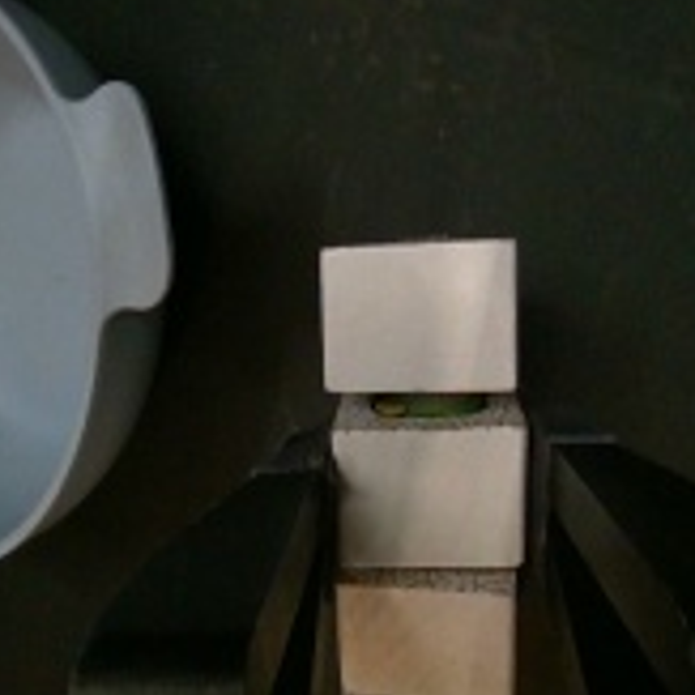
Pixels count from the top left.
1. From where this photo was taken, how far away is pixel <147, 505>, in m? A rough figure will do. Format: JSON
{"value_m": 0.22}
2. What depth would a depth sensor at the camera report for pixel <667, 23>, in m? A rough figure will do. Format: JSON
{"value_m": 0.15}
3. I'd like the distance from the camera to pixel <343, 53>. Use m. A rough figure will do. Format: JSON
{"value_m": 0.18}
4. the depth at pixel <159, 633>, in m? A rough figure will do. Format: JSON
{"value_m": 0.08}
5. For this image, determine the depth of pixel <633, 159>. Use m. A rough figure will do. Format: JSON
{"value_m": 0.16}
